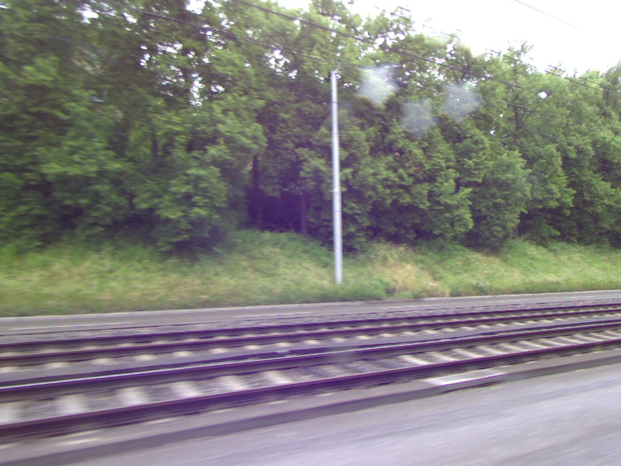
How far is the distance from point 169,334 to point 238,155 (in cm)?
1342

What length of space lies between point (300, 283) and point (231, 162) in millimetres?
6061

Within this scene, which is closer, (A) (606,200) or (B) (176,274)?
(B) (176,274)

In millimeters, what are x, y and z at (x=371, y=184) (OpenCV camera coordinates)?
(3432, -2606, 27275)

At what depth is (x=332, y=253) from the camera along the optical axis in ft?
87.2

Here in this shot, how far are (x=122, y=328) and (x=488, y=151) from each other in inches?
1225

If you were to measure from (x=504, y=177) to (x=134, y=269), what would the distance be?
24.9 metres

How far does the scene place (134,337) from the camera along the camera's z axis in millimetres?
9324

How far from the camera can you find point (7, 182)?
18925mm

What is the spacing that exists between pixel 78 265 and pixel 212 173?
6245 mm

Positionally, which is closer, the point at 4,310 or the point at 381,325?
the point at 381,325

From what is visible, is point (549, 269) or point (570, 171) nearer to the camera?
point (549, 269)

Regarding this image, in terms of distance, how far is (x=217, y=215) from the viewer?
74.4 feet

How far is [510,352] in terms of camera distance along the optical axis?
7.61 metres

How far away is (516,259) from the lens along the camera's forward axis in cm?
3424

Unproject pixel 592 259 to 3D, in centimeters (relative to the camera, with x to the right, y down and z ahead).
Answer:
(2284, 207, 3910)

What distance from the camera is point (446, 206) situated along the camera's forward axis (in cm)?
3032

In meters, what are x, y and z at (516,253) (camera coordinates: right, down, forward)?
(14.86, 1.39, 34.81)

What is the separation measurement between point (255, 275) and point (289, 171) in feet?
67.8

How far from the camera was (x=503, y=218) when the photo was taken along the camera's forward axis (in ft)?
108

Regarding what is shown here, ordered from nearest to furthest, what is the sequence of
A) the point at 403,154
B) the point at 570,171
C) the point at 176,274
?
1. the point at 176,274
2. the point at 403,154
3. the point at 570,171

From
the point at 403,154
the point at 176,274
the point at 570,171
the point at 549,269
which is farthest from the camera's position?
the point at 570,171

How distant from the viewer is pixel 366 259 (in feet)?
87.8
